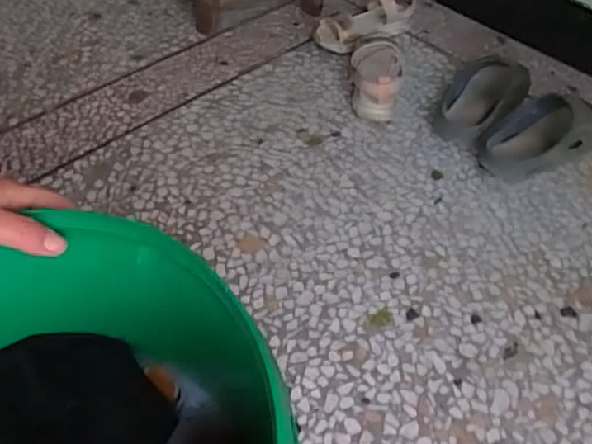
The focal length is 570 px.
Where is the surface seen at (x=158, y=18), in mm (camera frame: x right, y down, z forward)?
(-310, -458, 1292)

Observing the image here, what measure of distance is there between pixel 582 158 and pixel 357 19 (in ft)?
1.817

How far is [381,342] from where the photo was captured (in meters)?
0.730

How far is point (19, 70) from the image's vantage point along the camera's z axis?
113.2cm

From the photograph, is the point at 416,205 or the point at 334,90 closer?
the point at 416,205

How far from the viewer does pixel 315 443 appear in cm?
64.5

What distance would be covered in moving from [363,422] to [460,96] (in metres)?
0.643

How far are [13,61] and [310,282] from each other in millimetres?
794

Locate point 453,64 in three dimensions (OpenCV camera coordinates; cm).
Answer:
(32.8, -32.7, 118.0)

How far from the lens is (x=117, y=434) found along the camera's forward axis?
443mm

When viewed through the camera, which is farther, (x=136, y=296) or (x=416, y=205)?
(x=416, y=205)

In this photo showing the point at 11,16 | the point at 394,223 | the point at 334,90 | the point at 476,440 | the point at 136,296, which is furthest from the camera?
the point at 11,16

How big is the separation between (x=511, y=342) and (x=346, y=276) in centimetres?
23.4

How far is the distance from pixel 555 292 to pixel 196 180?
566 millimetres

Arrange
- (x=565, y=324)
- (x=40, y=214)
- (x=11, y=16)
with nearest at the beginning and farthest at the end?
(x=40, y=214)
(x=565, y=324)
(x=11, y=16)

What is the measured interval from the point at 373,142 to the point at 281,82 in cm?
24.4

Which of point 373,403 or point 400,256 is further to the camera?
point 400,256

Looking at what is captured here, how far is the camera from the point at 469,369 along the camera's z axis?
714 millimetres

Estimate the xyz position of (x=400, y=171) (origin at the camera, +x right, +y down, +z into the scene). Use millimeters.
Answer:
(175, -85, 949)

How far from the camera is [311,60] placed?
116.9 cm

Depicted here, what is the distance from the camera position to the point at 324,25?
3.961 feet

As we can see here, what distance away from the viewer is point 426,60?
1.190m

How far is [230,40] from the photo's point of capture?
1.219 metres
